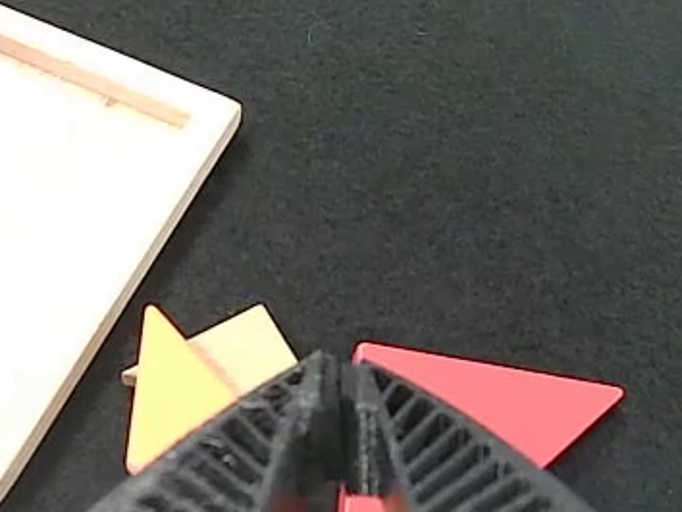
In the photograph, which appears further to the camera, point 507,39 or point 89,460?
point 507,39

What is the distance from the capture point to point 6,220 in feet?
0.680

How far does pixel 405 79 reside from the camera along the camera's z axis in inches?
10.04

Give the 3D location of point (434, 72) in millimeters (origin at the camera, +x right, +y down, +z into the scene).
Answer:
(28, -55, 259)

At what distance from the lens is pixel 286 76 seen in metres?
0.248

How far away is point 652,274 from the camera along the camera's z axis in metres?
0.234

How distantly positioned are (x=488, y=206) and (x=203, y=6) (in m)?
0.101

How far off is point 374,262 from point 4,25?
0.372 feet

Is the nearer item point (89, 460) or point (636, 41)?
point (89, 460)

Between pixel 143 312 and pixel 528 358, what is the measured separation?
0.302 feet

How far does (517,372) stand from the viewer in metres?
0.208

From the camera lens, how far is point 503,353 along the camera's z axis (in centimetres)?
21.3

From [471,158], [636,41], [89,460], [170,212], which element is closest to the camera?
[89,460]

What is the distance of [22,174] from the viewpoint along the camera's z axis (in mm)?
214

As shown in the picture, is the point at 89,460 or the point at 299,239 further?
the point at 299,239

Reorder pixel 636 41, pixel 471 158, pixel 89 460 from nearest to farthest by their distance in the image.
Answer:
pixel 89 460, pixel 471 158, pixel 636 41

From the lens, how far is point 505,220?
23.5 cm

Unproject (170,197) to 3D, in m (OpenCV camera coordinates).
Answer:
(-0.041, -0.014, 0.214)

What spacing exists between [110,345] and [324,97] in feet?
0.303

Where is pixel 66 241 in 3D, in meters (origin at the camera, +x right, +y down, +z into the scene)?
(-0.062, -0.003, 0.206)

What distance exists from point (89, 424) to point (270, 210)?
0.067 metres

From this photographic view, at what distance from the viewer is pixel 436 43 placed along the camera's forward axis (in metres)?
0.265

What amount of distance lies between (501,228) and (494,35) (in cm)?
7.4
